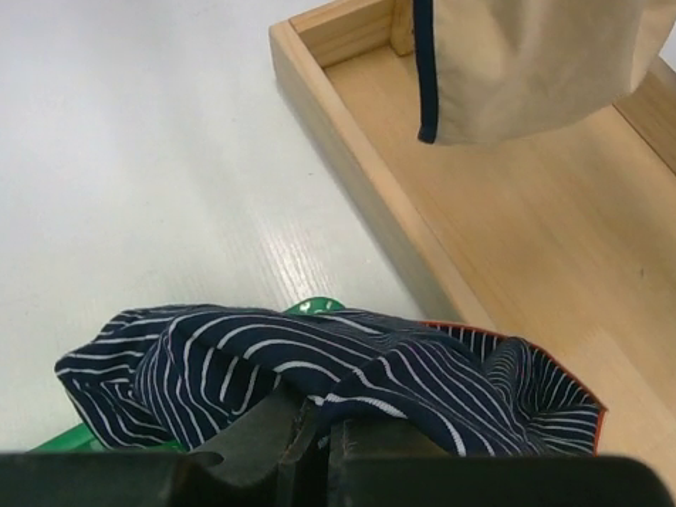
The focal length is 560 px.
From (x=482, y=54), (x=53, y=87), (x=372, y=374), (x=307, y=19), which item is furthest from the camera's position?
(x=53, y=87)

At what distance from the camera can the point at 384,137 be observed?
16.78 inches

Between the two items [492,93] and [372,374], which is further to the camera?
[492,93]

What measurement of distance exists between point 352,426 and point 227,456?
0.021m

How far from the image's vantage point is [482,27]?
22.0 centimetres

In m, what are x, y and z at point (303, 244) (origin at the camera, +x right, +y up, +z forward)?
(-0.024, 0.006, 0.392)

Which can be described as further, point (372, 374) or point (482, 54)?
point (482, 54)

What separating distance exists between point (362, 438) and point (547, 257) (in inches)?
13.20

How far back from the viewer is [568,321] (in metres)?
0.363

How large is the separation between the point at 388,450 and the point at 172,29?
1.567 ft

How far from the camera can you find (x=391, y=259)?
38.3 cm

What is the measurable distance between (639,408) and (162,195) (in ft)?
1.150

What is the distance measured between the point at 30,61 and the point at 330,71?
242 mm

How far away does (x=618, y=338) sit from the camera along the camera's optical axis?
1.174 ft

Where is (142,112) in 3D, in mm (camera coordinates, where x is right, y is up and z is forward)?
(-150, 108, 441)

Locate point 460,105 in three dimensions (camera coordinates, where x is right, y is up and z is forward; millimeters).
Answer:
(53, 63, 241)

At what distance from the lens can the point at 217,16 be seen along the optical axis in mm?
484

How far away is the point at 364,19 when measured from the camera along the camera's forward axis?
1.405ft

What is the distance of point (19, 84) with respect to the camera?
0.453m

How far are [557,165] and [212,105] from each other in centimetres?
26.7

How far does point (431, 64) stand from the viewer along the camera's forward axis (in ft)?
0.756

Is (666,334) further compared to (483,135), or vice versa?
(666,334)

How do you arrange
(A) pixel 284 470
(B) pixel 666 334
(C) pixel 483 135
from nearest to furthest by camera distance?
(A) pixel 284 470
(C) pixel 483 135
(B) pixel 666 334
